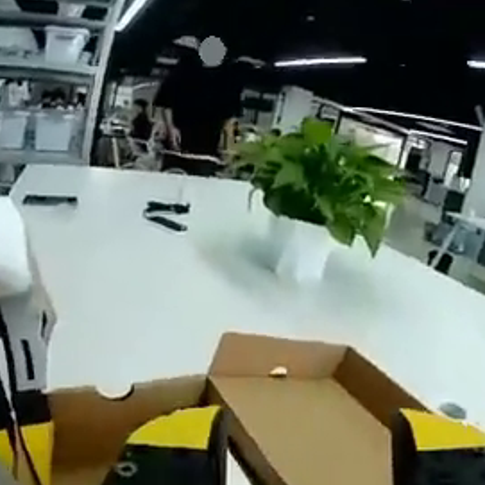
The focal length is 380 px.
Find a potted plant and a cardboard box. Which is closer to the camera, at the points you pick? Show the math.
Potted plant: at (328, 190), depth ≈ 70.7 cm
Cardboard box: at (308, 432), depth ≈ 26.0 cm
Depths: 26.0 < 70.7
Closer to the camera: cardboard box
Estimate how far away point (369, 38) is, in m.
4.015
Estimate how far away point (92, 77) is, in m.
1.842
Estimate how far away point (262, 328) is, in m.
0.558
